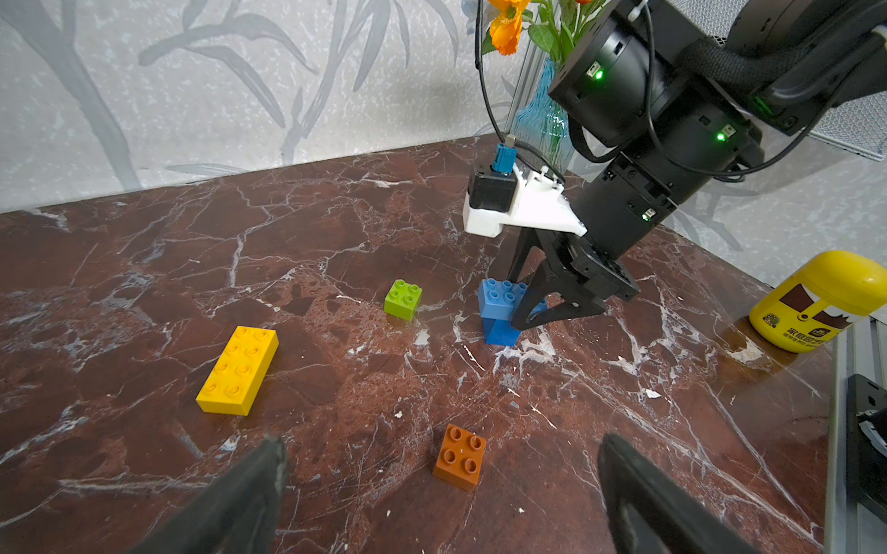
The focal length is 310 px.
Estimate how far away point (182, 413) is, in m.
0.235
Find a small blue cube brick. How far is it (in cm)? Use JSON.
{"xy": [500, 295], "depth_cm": 30.5}
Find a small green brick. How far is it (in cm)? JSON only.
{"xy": [402, 301], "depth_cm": 32.7}
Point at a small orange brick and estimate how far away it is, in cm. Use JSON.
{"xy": [457, 468], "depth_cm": 22.7}
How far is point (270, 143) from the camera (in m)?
0.504
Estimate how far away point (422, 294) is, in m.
0.366
